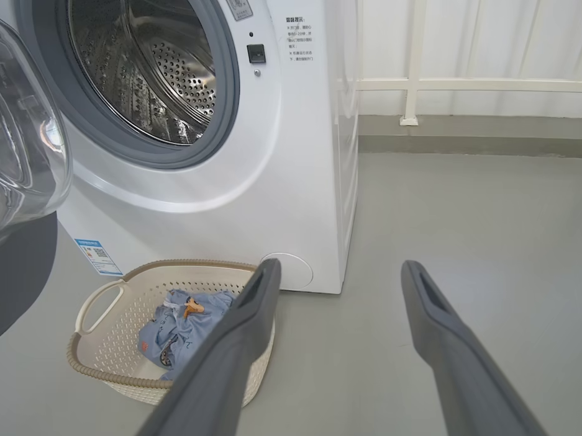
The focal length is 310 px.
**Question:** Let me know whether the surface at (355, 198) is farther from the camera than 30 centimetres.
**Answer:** yes

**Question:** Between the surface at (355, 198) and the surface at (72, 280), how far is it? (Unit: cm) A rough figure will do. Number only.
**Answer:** 71

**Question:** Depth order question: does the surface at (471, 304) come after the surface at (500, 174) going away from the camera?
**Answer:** no

